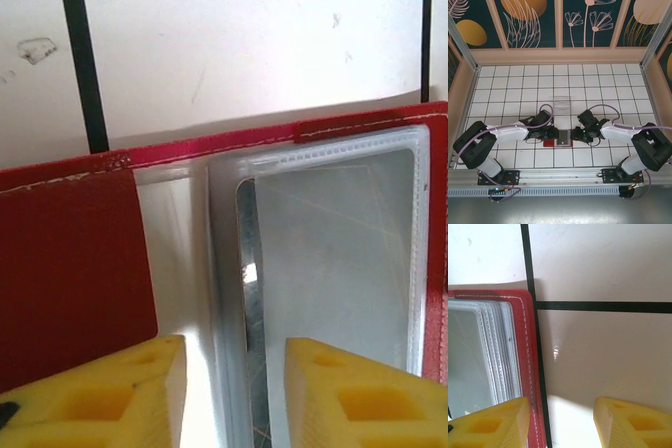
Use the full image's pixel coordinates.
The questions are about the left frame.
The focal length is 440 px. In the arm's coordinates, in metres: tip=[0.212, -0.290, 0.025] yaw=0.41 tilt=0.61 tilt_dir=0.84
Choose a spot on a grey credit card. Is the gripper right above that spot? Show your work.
Grey credit card: at (343, 250)
Spot straight below the gripper: (201, 327)
Gap right in the picture ~ 0.039 m
Gap up in the picture ~ 0.014 m
Picture right, in the arm's axes = (cos(yaw), sin(yaw)) = (cos(0.41), sin(0.41)) = (0.917, 0.399)
Picture up, in the arm's axes = (-sin(yaw), cos(yaw)) = (-0.399, 0.917)
Move = gap right * picture right + gap up * picture up = 0.039 * (0.917, 0.399) + 0.014 * (-0.399, 0.917) = (0.030, 0.028) m
New position = tip + move = (0.212, -0.290) + (0.030, 0.028) = (0.242, -0.262) m
Length of the move = sqrt(0.030**2 + 0.028**2) = 0.041 m
Lined up (within 0.02 m)? 0.041 >= 0.02, so no
